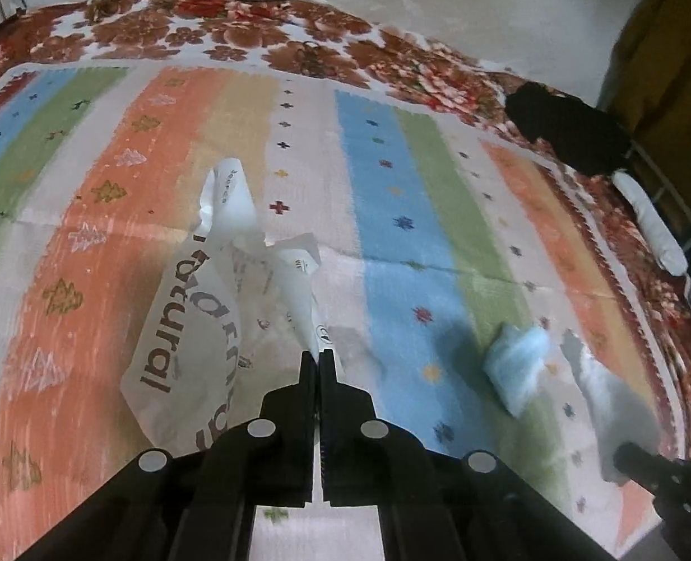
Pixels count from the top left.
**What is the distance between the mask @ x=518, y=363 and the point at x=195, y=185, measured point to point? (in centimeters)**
38.2

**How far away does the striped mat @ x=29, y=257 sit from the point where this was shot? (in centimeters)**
22.3

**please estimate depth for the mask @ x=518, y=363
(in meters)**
0.300

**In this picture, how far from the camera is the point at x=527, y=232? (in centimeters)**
50.4

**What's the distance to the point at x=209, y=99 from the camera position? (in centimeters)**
44.2

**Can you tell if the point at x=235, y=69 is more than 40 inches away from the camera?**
no

